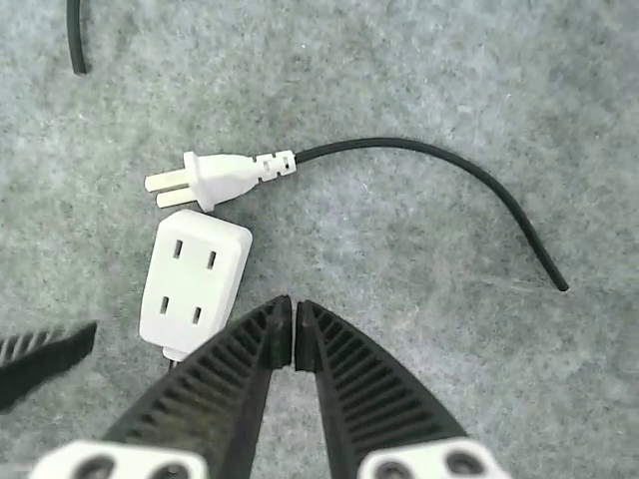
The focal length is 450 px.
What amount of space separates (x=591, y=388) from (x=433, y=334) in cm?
6.7

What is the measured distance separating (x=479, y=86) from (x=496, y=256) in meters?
0.066

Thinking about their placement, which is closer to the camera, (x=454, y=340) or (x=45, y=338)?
(x=45, y=338)

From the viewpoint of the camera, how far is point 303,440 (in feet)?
0.606

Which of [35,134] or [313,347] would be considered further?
[35,134]

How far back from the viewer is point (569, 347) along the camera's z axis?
180 millimetres

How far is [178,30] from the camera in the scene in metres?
0.173

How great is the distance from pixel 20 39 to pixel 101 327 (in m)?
0.117

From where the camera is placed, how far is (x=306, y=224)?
0.177 metres

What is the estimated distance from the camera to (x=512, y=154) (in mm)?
174

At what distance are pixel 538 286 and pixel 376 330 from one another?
0.066m

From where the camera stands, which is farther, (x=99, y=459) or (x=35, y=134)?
(x=35, y=134)

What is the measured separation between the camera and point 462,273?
7.00 inches

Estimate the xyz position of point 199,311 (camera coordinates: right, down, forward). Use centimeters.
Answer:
(-4.7, 2.6, 16.2)

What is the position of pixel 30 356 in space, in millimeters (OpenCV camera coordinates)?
(-91, 35, 136)

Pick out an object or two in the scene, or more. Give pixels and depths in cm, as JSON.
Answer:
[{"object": "plug", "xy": [221, 176], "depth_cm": 16.6}]

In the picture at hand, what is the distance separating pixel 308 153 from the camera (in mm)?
174

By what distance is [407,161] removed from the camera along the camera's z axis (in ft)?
0.574
